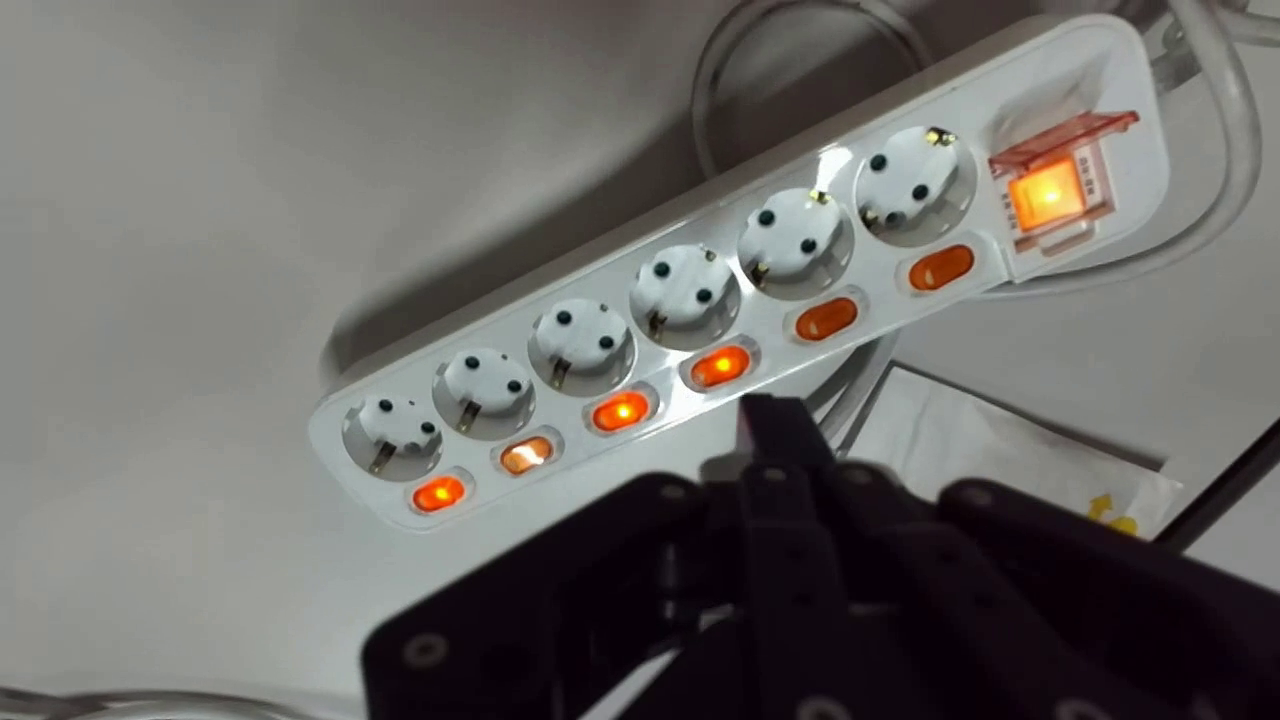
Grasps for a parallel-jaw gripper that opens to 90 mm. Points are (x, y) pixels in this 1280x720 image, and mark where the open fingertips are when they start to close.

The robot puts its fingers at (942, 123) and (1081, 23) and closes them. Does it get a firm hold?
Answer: No

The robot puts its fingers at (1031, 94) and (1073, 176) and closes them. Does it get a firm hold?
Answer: Yes

